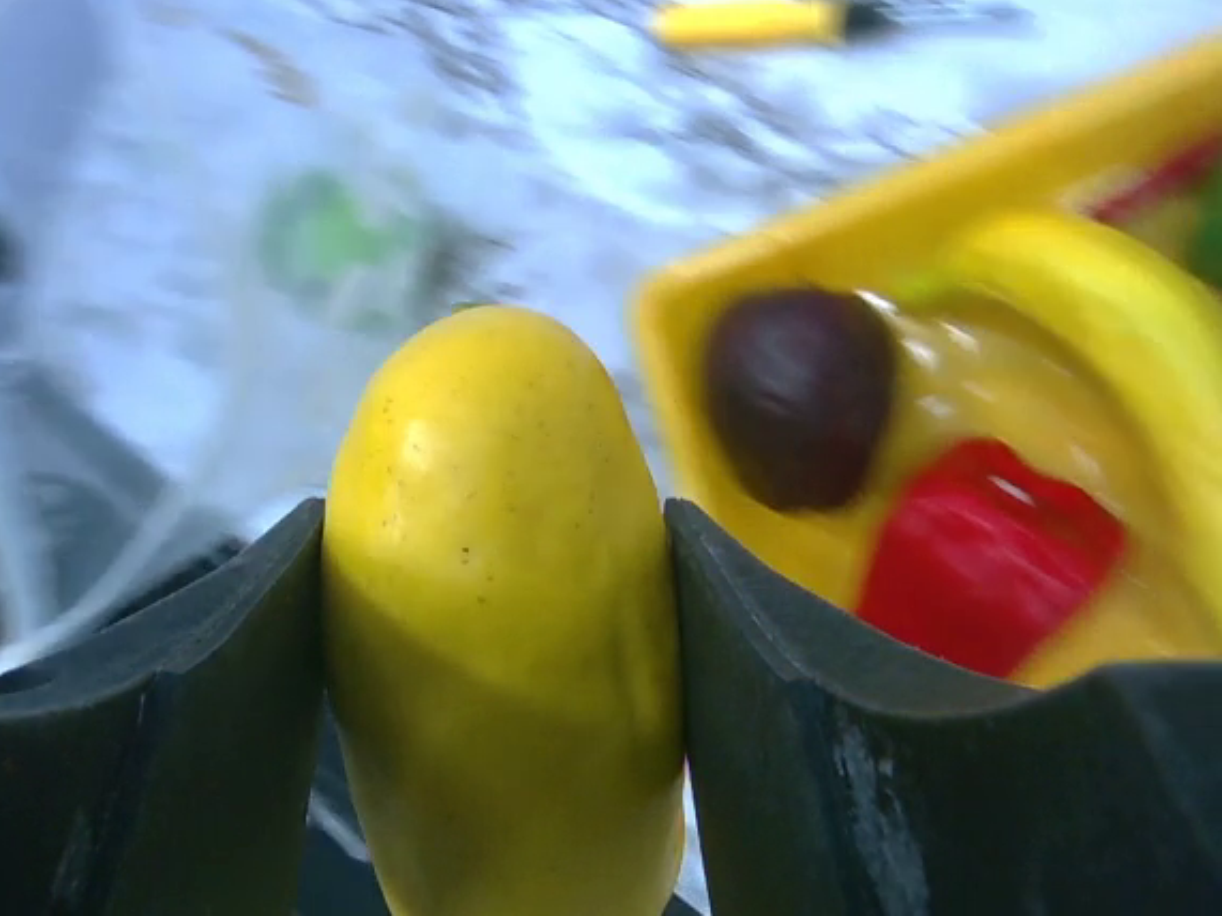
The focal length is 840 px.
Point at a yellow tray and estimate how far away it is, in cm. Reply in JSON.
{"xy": [867, 236], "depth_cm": 29.3}
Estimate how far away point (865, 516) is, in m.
0.317
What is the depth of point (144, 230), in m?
0.569
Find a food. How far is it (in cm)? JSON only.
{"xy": [801, 360], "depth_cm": 27.7}
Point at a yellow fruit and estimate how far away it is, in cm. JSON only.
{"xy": [501, 593], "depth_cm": 10.7}
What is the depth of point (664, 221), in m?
0.384
